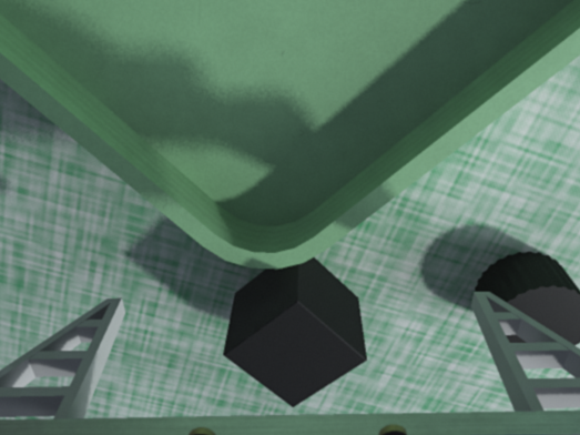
Prompt: Estimate depth: pixel x=56, y=322.
A) 30.4cm
B) 18.9cm
C) 48.8cm
Response: B

Prompt: how far away is the cap near x=539, y=293 from the camera in this shot
A) 68.9cm
B) 32.5cm
C) 15.4cm
Response: C

Prompt: What's the distance to pixel x=50, y=223 from the camera position?
A) 16.9cm
B) 7.9cm
Response: A

Prompt: So how far is pixel x=314, y=385 from pixel x=123, y=329?
A) 0.8cm
B) 1.7cm
C) 7.6cm
D) 3.6cm
Response: C

Prompt: Between pixel x=123, y=329 and pixel x=318, y=57, which is nearer the lens?
A) pixel x=123, y=329
B) pixel x=318, y=57
Response: B

Prompt: I need to know which of pixel x=314, y=385 and pixel x=204, y=351 is farther from the camera.
A) pixel x=314, y=385
B) pixel x=204, y=351
Response: B

